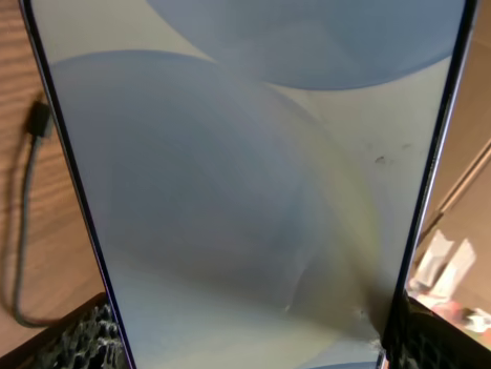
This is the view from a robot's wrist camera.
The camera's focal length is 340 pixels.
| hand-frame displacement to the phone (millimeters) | left 0, up 57 and back 5 |
